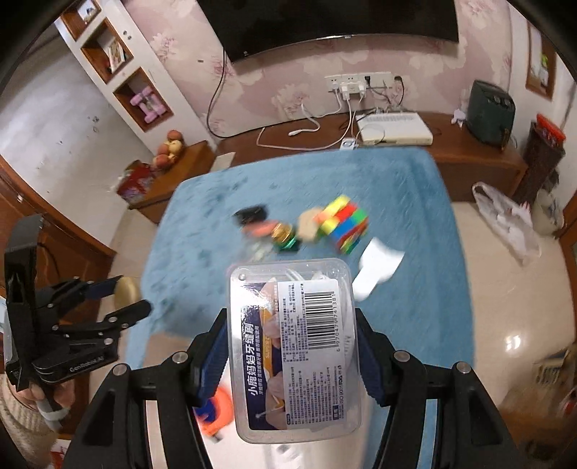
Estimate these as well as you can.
1. Depth-wise, which is further back, the white box at pixel (393, 128) or the barcode label at pixel (294, 346)?
white box
2. Which of the point at (328, 289) and the point at (395, 337) is at the greater distance from the camera?
point at (395, 337)
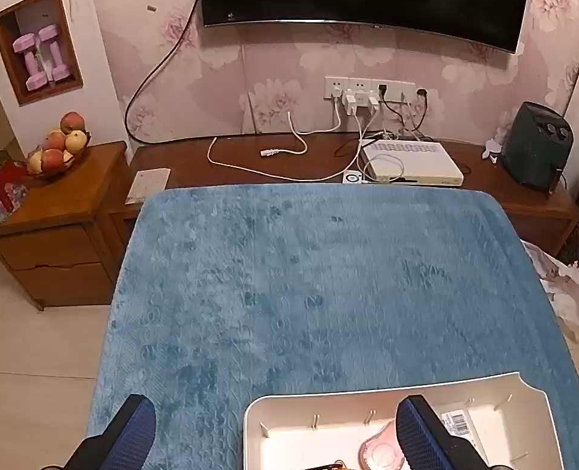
3. Depth-wise, which is further back, the point at (376, 62) or the point at (41, 422)?
point at (376, 62)
4. Which of the white tray at pixel (537, 442) and the point at (498, 163) is at the greater distance from the camera?
point at (498, 163)
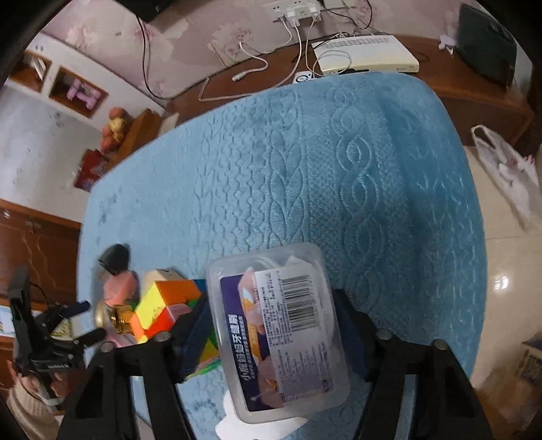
5. Depth-wise, which is further back, the point at (205, 333) or the point at (153, 227)?
point at (153, 227)
6. Which of the purple barcode label at pixel (281, 330) and the point at (347, 194) is at the greater distance from the camera?
point at (347, 194)
